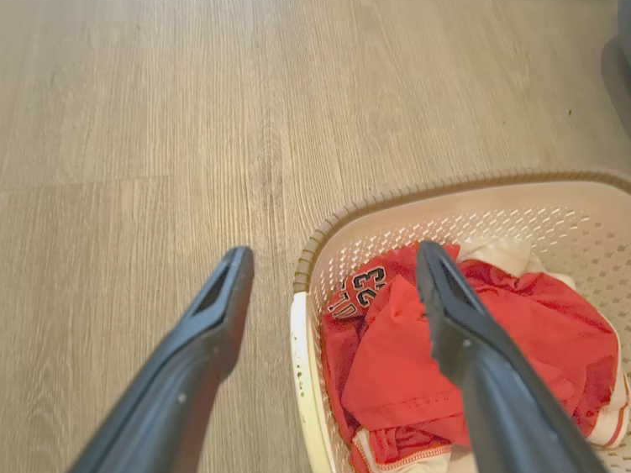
pixel [270, 70] or pixel [311, 267] in front: Pixel [311, 267].
pixel [381, 223] distance from viewpoint: 30.8 centimeters.
distance pixel [496, 346] to pixel [270, 70]: 51.3 centimeters.
